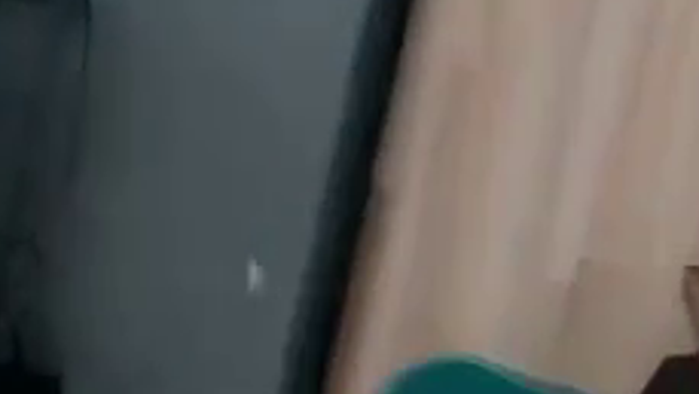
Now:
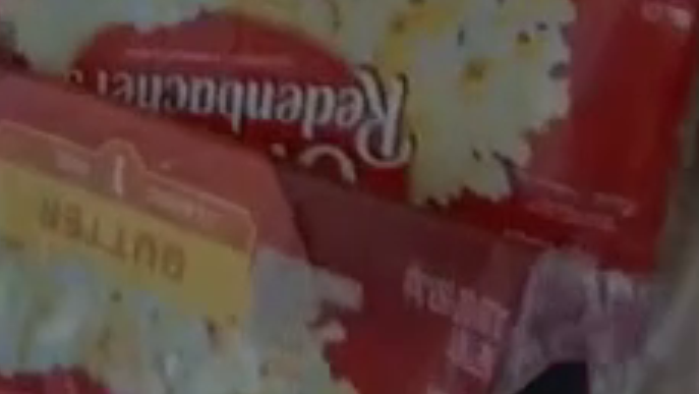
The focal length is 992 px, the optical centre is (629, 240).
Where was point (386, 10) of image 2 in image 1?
out of view
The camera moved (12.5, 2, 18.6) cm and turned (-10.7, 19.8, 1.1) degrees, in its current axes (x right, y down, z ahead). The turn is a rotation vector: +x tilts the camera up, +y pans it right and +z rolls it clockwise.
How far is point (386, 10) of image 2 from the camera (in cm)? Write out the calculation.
In image 1: out of view, so can't triangulate
Depth ≈ 16.2 cm
